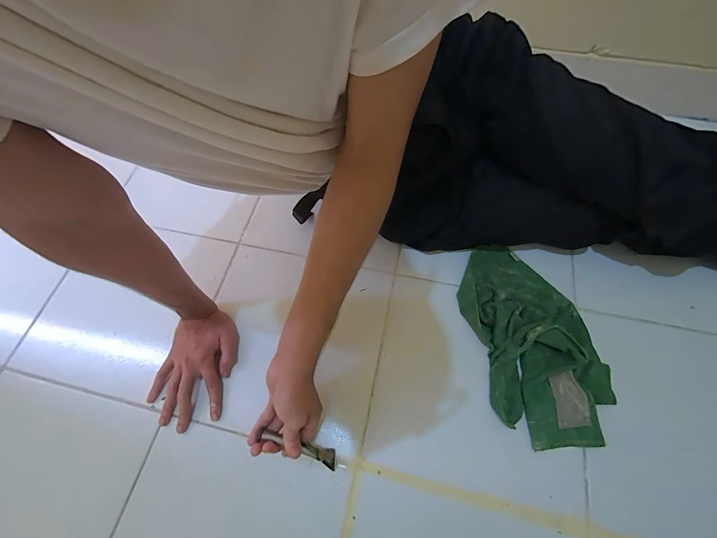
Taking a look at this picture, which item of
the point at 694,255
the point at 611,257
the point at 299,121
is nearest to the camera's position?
the point at 299,121

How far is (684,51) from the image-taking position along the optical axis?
52.7 cm

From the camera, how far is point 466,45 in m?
0.388

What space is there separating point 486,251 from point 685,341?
0.358 m

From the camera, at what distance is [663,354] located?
0.543 meters

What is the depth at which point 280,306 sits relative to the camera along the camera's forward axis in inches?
20.87

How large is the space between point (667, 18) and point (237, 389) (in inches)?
34.66

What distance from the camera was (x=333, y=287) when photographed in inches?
13.86

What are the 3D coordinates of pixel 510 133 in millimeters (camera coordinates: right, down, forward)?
(202, -181, 406)

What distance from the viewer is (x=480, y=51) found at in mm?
388

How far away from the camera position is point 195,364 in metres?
0.451

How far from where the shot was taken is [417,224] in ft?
1.521

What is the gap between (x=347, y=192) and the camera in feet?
1.077

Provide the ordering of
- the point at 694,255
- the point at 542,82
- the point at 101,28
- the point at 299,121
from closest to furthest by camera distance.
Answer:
the point at 101,28, the point at 299,121, the point at 542,82, the point at 694,255

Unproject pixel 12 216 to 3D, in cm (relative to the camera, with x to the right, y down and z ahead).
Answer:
(-24.3, -3.7, 21.4)

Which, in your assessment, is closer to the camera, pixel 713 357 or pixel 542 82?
pixel 542 82

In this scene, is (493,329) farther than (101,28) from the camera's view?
Yes

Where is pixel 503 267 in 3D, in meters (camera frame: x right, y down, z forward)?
(0.248, -0.003, 0.522)

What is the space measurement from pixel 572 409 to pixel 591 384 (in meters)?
0.060

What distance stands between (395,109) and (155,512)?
24.62 inches

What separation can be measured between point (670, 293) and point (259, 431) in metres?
0.662

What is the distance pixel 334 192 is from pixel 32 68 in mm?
232

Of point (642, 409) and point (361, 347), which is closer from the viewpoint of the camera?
point (361, 347)
